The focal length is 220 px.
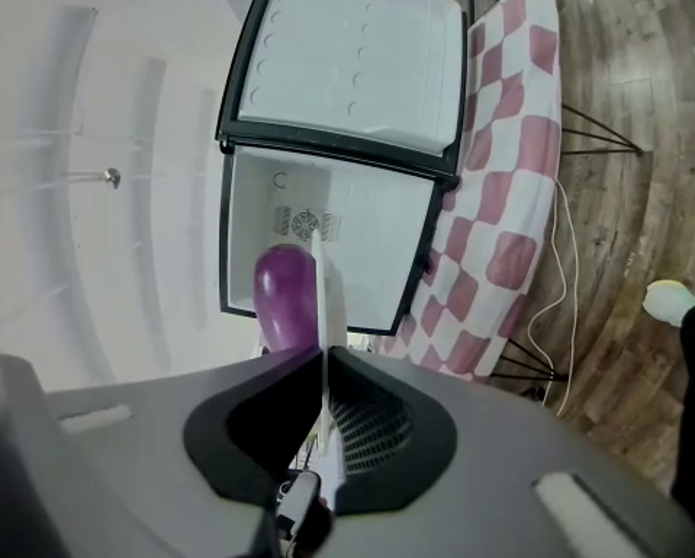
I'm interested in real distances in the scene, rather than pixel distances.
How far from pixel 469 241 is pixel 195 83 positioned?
4113 mm

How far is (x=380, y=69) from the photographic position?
0.298 meters

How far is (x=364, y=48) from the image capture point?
0.281 metres

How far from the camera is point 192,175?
9.372ft

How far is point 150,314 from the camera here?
2.744m

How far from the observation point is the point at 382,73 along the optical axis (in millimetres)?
302

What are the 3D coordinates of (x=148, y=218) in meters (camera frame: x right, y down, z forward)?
(-3.000, -0.815, 2.485)

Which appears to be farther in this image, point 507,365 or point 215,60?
point 215,60

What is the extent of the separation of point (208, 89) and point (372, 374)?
4069mm

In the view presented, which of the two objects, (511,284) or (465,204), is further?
(465,204)

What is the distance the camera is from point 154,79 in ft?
5.371

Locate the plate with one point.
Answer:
(327, 301)

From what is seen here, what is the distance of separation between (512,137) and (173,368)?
4786mm

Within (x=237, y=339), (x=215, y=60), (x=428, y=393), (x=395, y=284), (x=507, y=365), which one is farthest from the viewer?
(x=237, y=339)

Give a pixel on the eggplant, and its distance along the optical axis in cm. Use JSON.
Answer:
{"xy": [285, 291], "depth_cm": 12.2}

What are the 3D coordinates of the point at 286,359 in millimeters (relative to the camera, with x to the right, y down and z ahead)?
(-28, 38, 98)

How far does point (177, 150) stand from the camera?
101.52 inches

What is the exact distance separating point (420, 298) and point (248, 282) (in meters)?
0.478

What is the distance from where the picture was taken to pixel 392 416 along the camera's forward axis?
0.076 metres
